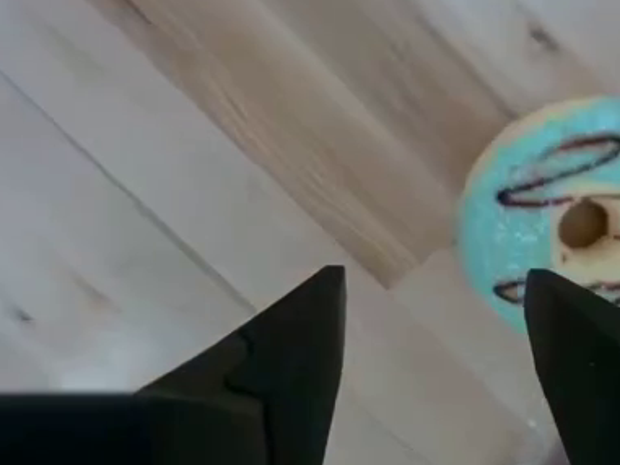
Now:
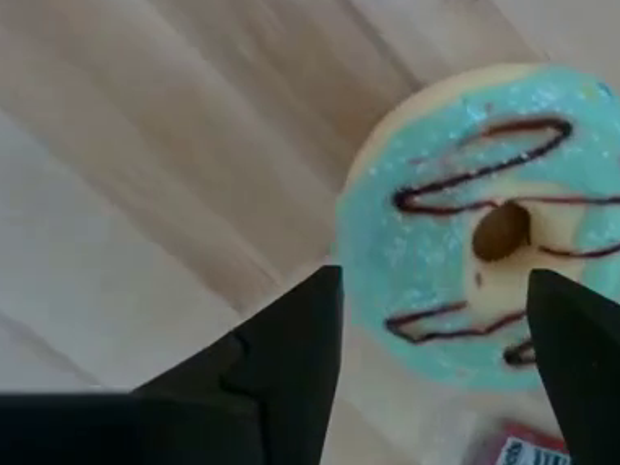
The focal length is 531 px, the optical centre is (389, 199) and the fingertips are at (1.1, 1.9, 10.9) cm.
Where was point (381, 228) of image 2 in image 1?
[488, 217]
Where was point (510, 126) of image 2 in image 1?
[579, 142]
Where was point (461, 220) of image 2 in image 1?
[547, 211]
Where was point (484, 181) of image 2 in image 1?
[562, 182]
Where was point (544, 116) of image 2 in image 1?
[605, 134]
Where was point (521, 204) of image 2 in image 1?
[594, 199]
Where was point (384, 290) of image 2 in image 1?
[492, 263]
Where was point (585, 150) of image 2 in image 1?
out of view
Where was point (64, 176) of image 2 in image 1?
[266, 185]
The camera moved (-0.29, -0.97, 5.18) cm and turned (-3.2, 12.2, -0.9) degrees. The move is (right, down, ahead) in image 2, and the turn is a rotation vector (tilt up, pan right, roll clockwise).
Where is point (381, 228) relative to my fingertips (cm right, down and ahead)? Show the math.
In image 1: (488, 217)
Lens distortion: small
Corrected for the turn = (488, 217) rotated by (3.2, -12.2, 0.9) degrees = (374, 188)
Disparity in y = 188 - 228 = -40 px
Pixels from centre = 188 - 199 = -11 px
Depth = (focal length × move down - pixels from centre × move ahead) / disparity = (531 × (-0.97) - (-11) × 5.18) / (-40) = (-515.07 - (-56.98)) / (-40) = -458.09 / (-40) = 11.5 cm
Right of the camera = (x - centre x) × depth / focal length = (381 - 389) × 11.5 / 531 = -0.2 cm
Down from the camera = (y - centre y) × depth / focal length = (228 - 199) × 11.5 / 531 = 0.6 cm
Offset = (right, down, depth) - fingertips = (-0.2, 0.6, 11.5) - (1.1, 1.9, 10.9) = (-1.3, -1.3, 0.6) cm
Between the fingers? maybe
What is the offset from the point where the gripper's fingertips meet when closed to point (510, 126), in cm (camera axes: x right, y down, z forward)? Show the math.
In image 1: (579, 142)
Lens distortion: small
Corrected for the turn = (579, 142) rotated by (3.2, -12.2, 0.9) degrees = (461, 117)
Disparity in x = 461 - 510 = -49 px
Pixels from centre = 461 - 389 = 72 px
Depth = (focal length × move right - pixels from centre × move ahead) / disparity = (531 × (-0.29) - 72 × 5.18) / (-49) = (-153.99 - 372.96) / (-49) = -526.95 / (-49) = 10.8 cm
Right of the camera = (x - centre x) × depth / focal length = (510 - 389) × 10.8 / 531 = 2.5 cm
Down from the camera = (y - centre y) × depth / focal length = (126 - 199) × 10.8 / 531 = -1.5 cm
Offset = (right, down, depth) - fingertips = (2.5, -1.5, 10.8) - (1.1, 1.9, 10.9) = (1.4, -3.4, -0.1) cm
Between the fingers? no
